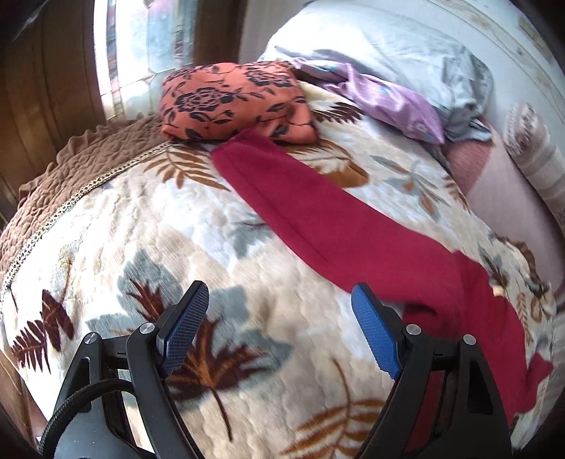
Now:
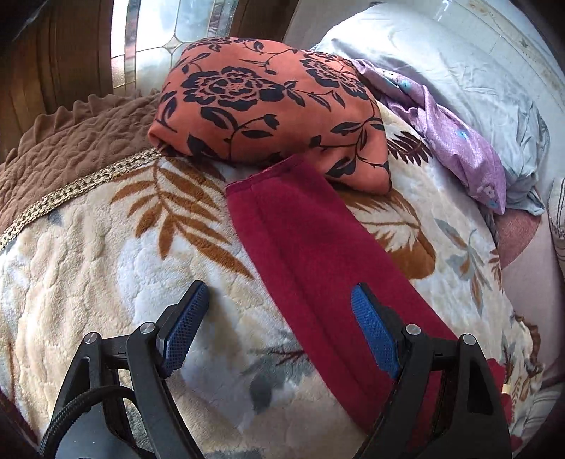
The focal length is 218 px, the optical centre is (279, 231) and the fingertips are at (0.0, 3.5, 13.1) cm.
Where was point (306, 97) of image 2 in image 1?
[248, 96]
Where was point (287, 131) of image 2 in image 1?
[239, 117]
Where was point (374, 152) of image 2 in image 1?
[299, 117]
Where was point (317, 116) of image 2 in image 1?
[257, 104]
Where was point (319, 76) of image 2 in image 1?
[257, 80]
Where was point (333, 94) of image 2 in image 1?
[266, 89]
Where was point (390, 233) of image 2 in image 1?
[322, 164]
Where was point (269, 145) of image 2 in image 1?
[231, 126]
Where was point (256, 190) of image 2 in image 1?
[226, 149]
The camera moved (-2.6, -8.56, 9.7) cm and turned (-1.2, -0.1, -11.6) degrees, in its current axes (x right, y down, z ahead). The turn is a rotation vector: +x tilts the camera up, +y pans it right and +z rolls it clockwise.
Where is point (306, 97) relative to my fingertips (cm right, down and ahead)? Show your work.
Same point in image 1: (248, 96)
Lens distortion: too large to triangulate
Depth ≈ 15.7 cm
Right of the camera ≈ 2.3 cm
Down from the camera ≈ -11.2 cm
From the fingertips = (right, down, depth) − fingertips = (2.3, -11.2, 15.7) − (0.0, 3.5, 13.1) = (2.3, -14.7, 2.6) cm
Between the fingers? no
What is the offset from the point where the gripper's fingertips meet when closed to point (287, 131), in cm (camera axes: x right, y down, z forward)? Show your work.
Same point in image 1: (239, 117)
Lens distortion: too large to triangulate
Depth ≈ 14.9 cm
Right of the camera ≈ 0.6 cm
Down from the camera ≈ -7.4 cm
From the fingertips = (right, down, depth) − fingertips = (0.6, -7.4, 14.9) − (0.0, 3.5, 13.1) = (0.6, -10.9, 1.8) cm
Between the fingers? no
